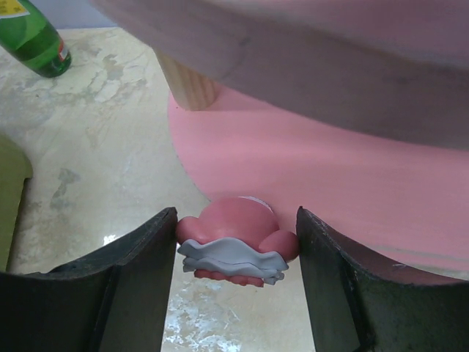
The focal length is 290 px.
The distance from the fingertips to the pink figurine @ [235, 243] is 3.3 cm.
